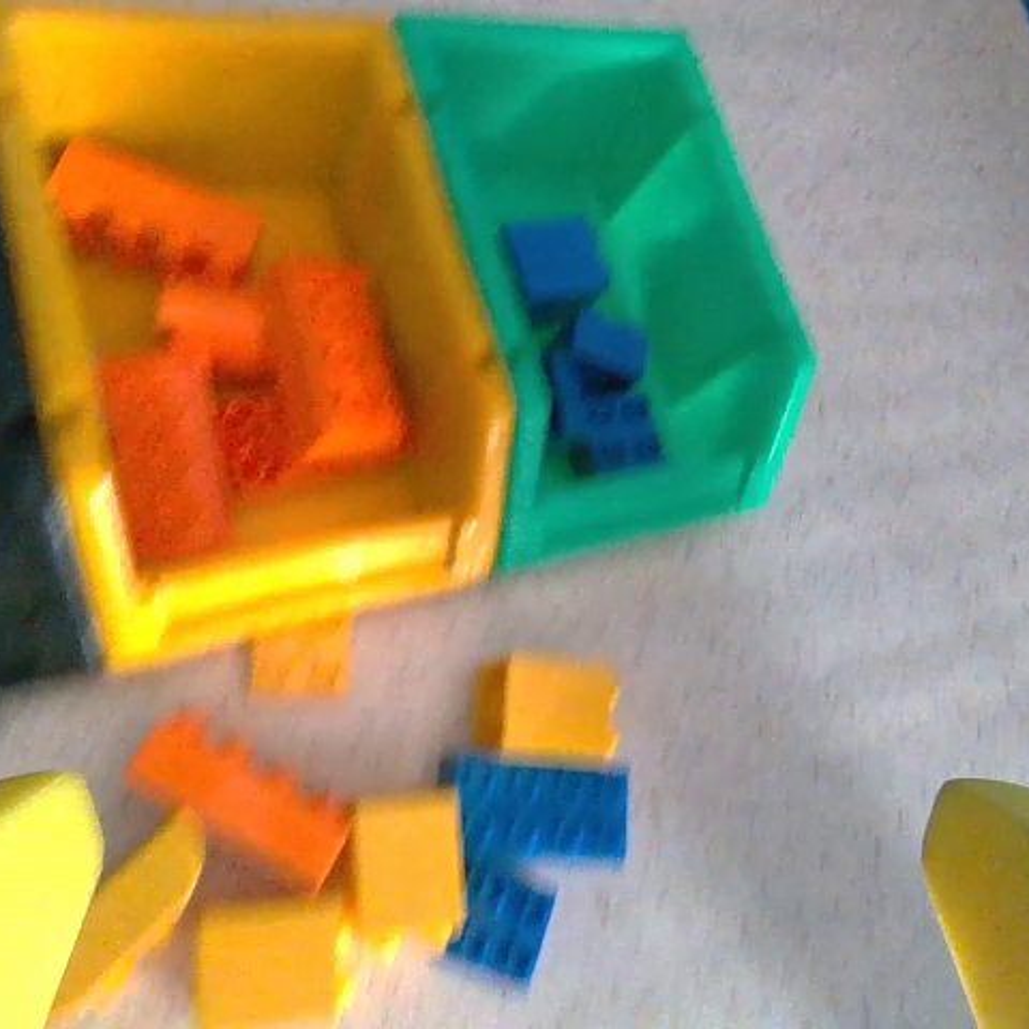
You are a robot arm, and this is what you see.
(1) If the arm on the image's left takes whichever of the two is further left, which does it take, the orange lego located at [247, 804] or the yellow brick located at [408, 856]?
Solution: the orange lego
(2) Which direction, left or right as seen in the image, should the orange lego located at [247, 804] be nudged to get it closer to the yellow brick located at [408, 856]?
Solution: right
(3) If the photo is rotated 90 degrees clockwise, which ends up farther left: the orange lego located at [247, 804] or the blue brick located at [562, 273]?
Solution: the orange lego
